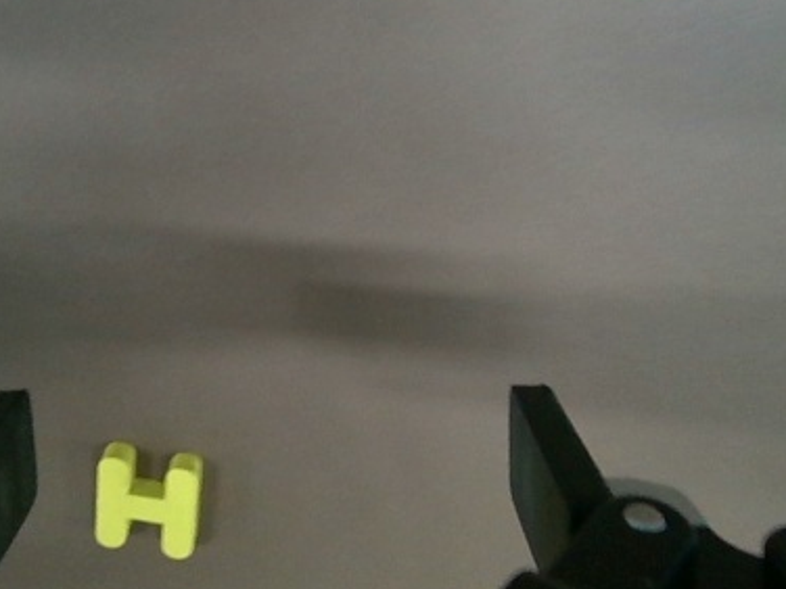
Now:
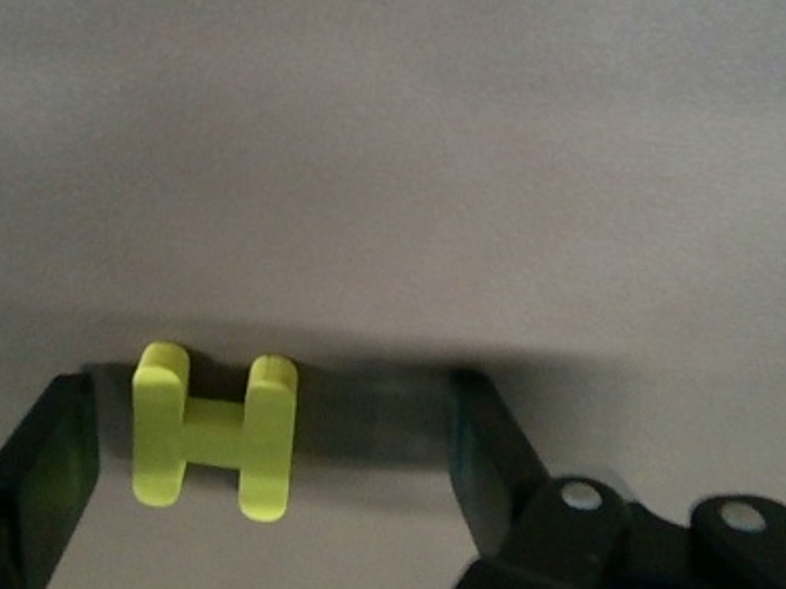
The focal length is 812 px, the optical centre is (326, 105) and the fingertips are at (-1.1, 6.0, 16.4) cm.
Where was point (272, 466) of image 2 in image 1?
[182, 523]
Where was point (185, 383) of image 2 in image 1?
[131, 468]
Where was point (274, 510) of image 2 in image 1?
[185, 551]
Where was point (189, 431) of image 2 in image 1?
[131, 499]
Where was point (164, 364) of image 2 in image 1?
[118, 456]
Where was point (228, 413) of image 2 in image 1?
[157, 488]
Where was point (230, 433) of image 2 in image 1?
[157, 501]
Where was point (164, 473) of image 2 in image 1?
[116, 526]
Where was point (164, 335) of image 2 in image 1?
[122, 436]
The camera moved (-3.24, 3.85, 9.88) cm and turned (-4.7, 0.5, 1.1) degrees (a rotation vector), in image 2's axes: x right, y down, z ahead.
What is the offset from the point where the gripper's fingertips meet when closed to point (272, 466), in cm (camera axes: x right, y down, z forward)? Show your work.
In image 1: (182, 523)
Lens distortion: small
Corrected for the turn = (182, 523) rotated by (4.7, -0.5, -1.1) degrees = (187, 445)
Disparity in x = 187 - 272 = -85 px
Pixels from centre = 187 - 326 = -139 px
Depth = (focal length * move right - pixels from centre * move ahead) / disparity = (812 * (-3.24) - (-139) * 9.88) / (-85) = (-2630.88 - (-1373.32)) / (-85) = -1257.56 / (-85) = 14.8 cm
Right of the camera = (x - centre x) * depth / focal length = (272 - 326) * 14.8 / 812 = -1.0 cm
Down from the camera = (y - centre y) * depth / focal length = (466 - 105) * 14.8 / 812 = 6.6 cm
Offset = (right, down, depth) - fingertips = (-1.0, 6.6, 14.8) - (-1.1, 6.0, 16.4) = (0.1, 0.6, -1.6) cm
Would the fingertips close on that exact spot? yes
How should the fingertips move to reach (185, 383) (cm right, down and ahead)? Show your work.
In image 1: (131, 468)
Lens distortion: small
Corrected for the turn = (131, 468) rotated by (4.7, -0.5, -1.1) degrees = (136, 395)
Disparity in x = 136 - 185 = -49 px
Pixels from centre = 136 - 326 = -190 px
Depth = (focal length * move right - pixels from centre * move ahead) / disparity = (812 * (-3.24) - (-190) * 9.88) / (-49) = (-2630.88 - (-1877.2)) / (-49) = -753.68 / (-49) = 15.4 cm
Right of the camera = (x - centre x) * depth / focal length = (185 - 326) * 15.4 / 812 = -2.7 cm
Down from the camera = (y - centre y) * depth / focal length = (383 - 105) * 15.4 / 812 = 5.3 cm
Offset = (right, down, depth) - fingertips = (-2.7, 5.3, 15.4) - (-1.1, 6.0, 16.4) = (-1.6, -0.7, -1.0) cm
Would the fingertips close on that exact spot? yes
